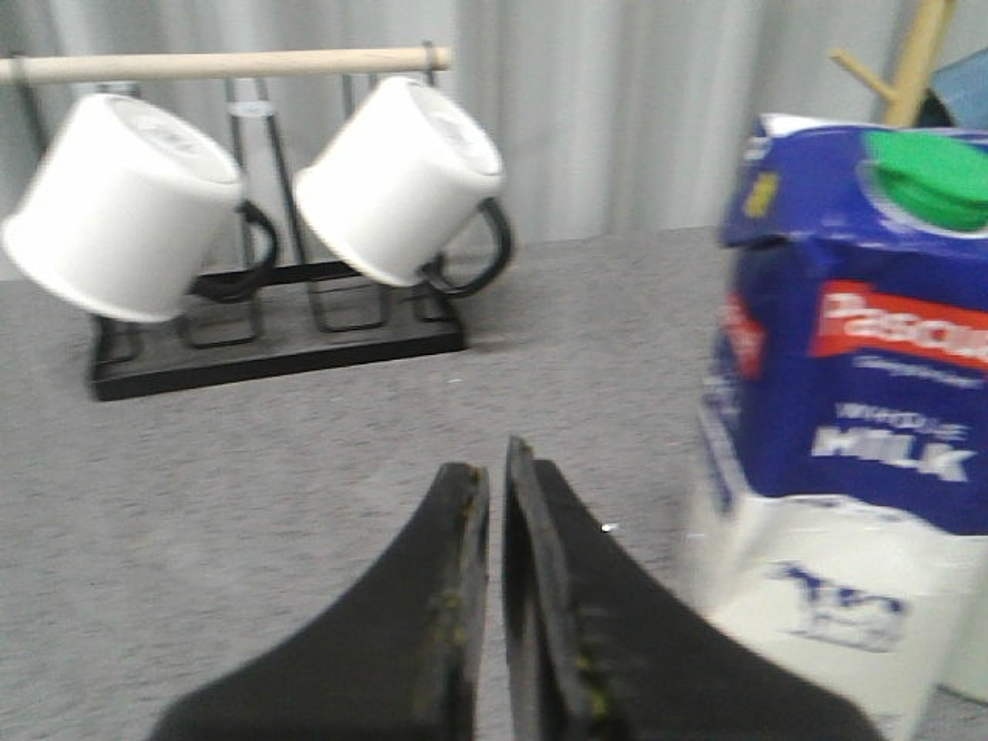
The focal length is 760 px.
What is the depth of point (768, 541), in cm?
21.7
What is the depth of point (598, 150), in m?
0.64
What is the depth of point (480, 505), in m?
0.10
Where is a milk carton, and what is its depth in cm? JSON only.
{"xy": [839, 508], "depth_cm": 20.8}
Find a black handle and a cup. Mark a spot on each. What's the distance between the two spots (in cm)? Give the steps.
Black handle: pixel (429, 270), depth ≈ 45.5 cm
Cup: pixel (409, 169), depth ≈ 39.5 cm
Gap across the image ≈ 4.8 cm
Depth gap = 45.5 - 39.5 = 6.0 cm
Total distance = sqrt(gap across the image^2 + depth gap^2) = sqrt(4.8^2 + 6.0^2) = 7.7 cm
